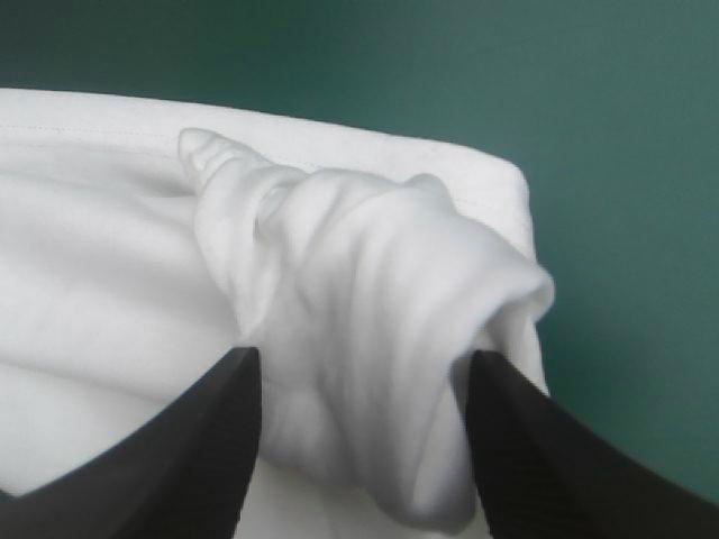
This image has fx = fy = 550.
Question: pixel (369, 347) vs pixel (563, 375), which is further away
A: pixel (563, 375)
B: pixel (369, 347)
Answer: A: pixel (563, 375)

Question: What depth does the camera see pixel (672, 288) at?
A: 61 millimetres
B: 162 millimetres
C: 262 millimetres
D: 100 millimetres
Answer: B: 162 millimetres

Question: What's the distance to pixel (598, 180) from the camera position?
A: 105 millimetres
B: 42 millimetres
C: 67 millimetres
D: 165 millimetres
Answer: D: 165 millimetres

Question: distance camera pixel (239, 230)
A: 143 millimetres
B: 48 millimetres
C: 83 millimetres
D: 28 millimetres
Answer: A: 143 millimetres

Question: Can you estimate how far pixel (598, 180) is from pixel (709, 129)?
A: 18 millimetres
B: 105 millimetres
C: 58 millimetres
D: 32 millimetres
Answer: D: 32 millimetres

Question: the depth at pixel (709, 129)?
A: 330 millimetres
B: 158 millimetres
Answer: B: 158 millimetres

